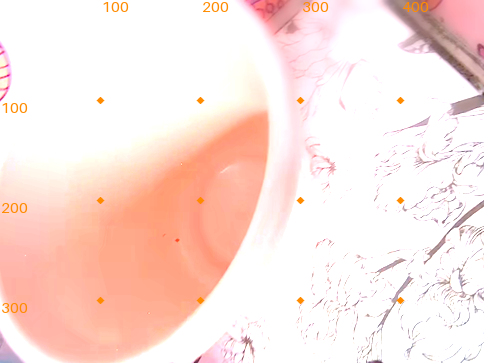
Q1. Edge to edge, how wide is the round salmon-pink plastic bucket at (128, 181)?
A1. Around 20.5 centimeters across.

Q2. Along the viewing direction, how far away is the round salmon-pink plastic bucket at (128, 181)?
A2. I'd say 30.4 centimeters.

